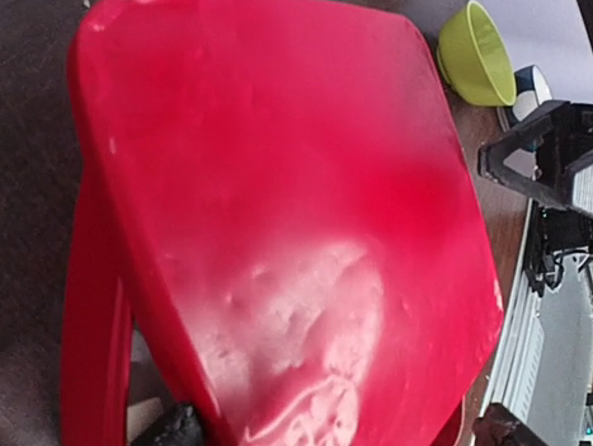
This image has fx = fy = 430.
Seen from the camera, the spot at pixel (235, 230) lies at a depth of 11 cm.
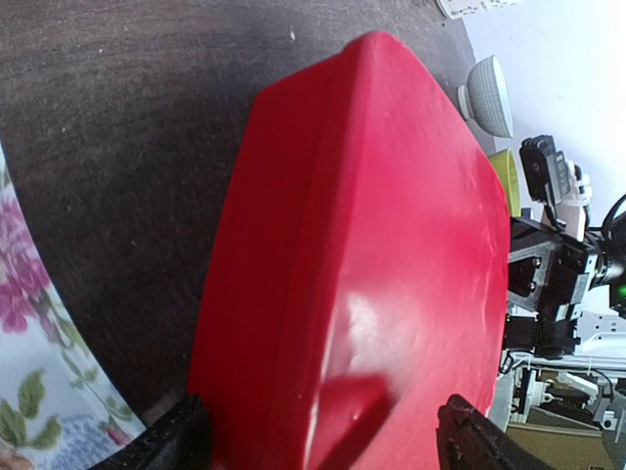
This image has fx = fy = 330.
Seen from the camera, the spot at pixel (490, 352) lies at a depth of 17 cm.
